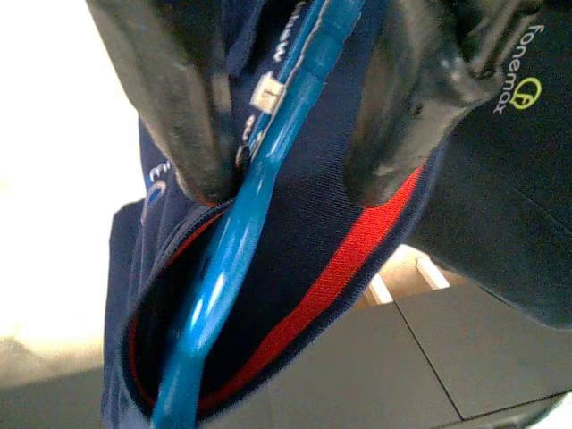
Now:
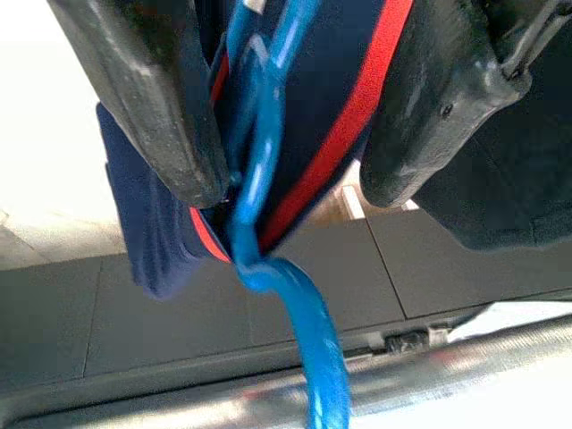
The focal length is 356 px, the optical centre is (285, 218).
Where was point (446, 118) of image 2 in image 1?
on the gripper
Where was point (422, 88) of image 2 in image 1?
on the gripper
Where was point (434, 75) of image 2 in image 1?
on the gripper
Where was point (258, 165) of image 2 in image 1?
moved
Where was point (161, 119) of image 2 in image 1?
on the gripper
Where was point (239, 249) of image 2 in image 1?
moved
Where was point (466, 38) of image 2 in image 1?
on the gripper
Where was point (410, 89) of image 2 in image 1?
on the gripper
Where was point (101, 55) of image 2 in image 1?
on the gripper
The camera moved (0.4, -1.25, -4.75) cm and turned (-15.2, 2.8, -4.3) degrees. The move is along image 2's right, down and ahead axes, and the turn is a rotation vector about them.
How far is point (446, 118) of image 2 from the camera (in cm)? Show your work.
In image 1: it moves with the camera, so can't triangulate
Depth ≈ 6.3 cm
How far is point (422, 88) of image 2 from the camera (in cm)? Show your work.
In image 1: it moves with the camera, so can't triangulate
Depth ≈ 6.5 cm
